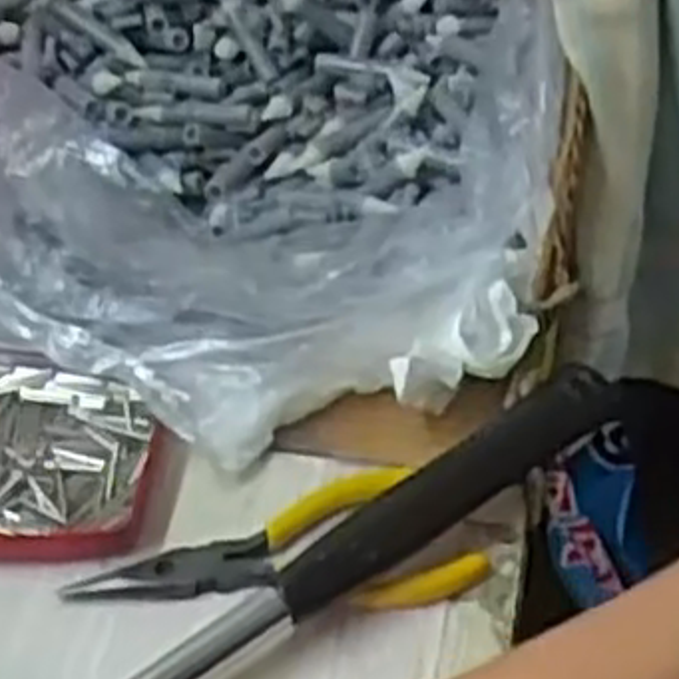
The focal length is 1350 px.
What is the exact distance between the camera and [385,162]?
515 mm

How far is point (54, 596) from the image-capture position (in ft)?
1.38

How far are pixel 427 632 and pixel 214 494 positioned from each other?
82 mm

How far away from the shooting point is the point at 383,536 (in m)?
0.41

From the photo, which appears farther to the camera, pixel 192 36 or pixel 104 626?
pixel 192 36

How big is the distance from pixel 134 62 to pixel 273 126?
0.226 ft

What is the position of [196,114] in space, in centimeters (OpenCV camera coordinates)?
(-5.9, -9.3, 55.1)

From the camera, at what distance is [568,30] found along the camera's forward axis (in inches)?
18.59

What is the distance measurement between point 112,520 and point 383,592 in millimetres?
89

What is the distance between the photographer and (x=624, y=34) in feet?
1.56

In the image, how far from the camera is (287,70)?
573mm

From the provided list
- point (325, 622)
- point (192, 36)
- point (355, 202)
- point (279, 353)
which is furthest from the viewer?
point (192, 36)

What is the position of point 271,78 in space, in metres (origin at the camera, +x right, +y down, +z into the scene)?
(-0.029, -0.112, 0.573)

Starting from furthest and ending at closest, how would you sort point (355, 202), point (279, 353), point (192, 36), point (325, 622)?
point (192, 36) > point (355, 202) > point (279, 353) > point (325, 622)

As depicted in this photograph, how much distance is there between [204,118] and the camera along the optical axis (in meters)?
0.55

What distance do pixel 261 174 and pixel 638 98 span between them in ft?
0.49

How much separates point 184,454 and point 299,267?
79 millimetres

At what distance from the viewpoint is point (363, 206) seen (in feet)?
1.64

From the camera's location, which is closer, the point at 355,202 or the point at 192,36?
the point at 355,202

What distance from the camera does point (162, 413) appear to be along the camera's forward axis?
0.45 m

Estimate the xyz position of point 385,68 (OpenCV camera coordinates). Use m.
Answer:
(0.019, -0.113, 0.560)

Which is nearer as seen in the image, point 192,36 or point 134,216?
point 134,216

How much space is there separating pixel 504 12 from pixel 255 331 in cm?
18.2
